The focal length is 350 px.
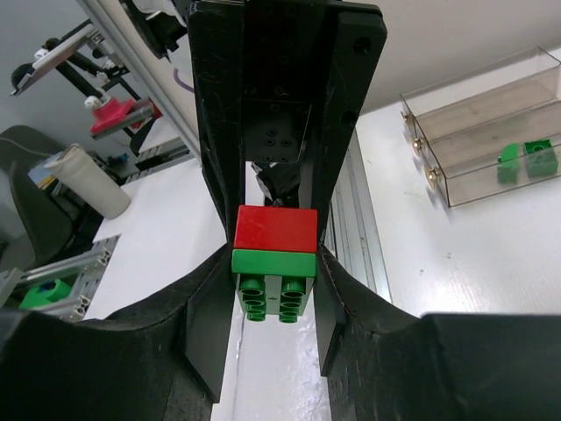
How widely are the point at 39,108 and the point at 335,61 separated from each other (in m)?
3.03

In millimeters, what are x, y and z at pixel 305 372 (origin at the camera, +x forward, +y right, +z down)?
(417, 21, 200)

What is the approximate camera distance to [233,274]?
128mm

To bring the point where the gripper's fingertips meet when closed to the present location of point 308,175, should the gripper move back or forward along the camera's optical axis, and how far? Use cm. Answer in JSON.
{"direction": "forward", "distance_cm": 3.2}

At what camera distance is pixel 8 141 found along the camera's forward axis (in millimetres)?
2420

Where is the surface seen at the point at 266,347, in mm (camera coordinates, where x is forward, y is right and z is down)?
(463, -29, 188)

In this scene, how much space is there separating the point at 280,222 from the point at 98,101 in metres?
1.48

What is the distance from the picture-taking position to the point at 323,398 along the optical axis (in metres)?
0.39

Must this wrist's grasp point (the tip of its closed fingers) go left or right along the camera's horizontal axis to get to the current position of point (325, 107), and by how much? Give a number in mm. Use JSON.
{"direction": "right", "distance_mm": 23}

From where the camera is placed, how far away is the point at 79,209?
238.4 cm

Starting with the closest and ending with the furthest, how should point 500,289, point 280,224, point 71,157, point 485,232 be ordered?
point 280,224
point 500,289
point 485,232
point 71,157

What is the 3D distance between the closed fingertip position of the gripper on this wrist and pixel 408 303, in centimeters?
33.5

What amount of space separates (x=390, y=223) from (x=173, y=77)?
556 mm

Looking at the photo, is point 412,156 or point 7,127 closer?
point 412,156

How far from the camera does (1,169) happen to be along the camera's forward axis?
2315mm

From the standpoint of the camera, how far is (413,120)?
0.58m

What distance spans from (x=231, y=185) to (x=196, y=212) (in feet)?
1.98

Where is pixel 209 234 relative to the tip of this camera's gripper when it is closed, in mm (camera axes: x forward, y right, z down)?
(526, -147, 33)

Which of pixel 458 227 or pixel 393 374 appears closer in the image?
pixel 393 374

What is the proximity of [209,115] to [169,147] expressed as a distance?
94.4 centimetres

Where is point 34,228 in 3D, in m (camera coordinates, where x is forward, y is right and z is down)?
(1.680, -1.252, 0.101)

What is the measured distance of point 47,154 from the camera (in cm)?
258.2

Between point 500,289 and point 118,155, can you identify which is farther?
point 118,155

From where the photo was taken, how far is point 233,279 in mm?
131

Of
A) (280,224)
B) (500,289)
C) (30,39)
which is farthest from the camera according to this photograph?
(30,39)

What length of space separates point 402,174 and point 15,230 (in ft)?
9.99

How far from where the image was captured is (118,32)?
2.156 ft
